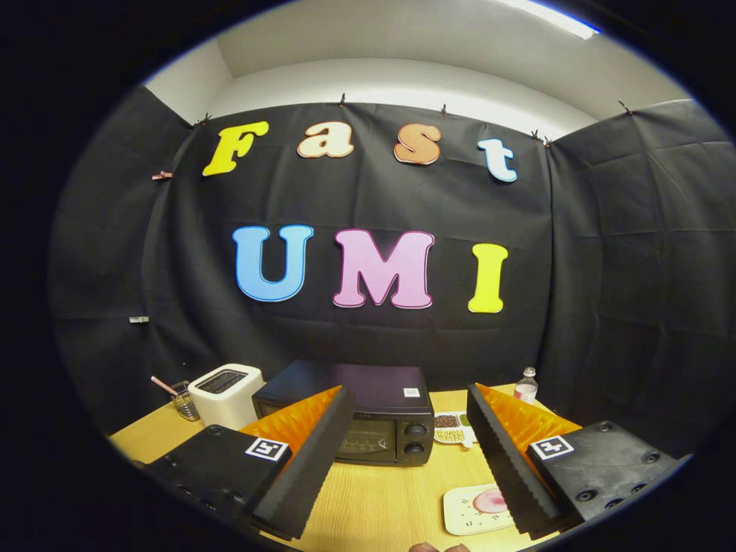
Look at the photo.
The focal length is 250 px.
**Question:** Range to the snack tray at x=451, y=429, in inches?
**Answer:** About 18.8 in

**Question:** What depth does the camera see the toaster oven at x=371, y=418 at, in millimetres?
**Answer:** About 347 mm

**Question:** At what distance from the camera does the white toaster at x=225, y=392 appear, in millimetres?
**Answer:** About 411 mm

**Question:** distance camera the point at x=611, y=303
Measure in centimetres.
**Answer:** About 62.9 cm

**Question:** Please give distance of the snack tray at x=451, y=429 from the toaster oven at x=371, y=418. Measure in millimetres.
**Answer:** About 286 mm

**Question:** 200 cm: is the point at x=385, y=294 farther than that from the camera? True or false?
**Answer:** False

